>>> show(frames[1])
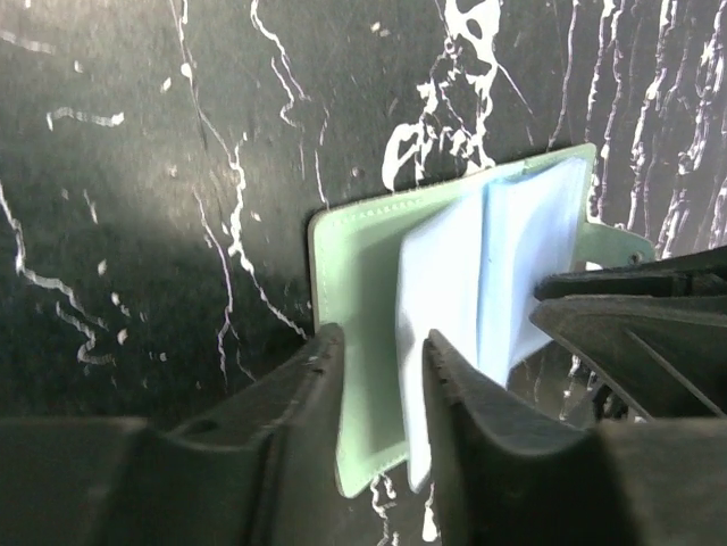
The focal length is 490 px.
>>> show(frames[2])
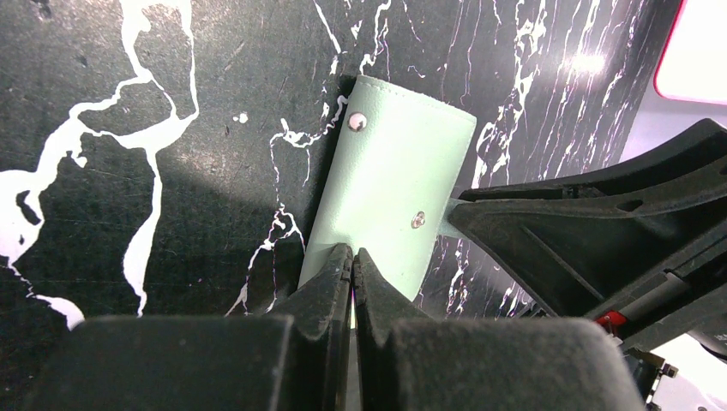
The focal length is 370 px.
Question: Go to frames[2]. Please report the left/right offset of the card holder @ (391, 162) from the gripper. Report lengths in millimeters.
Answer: 16 mm to the right.

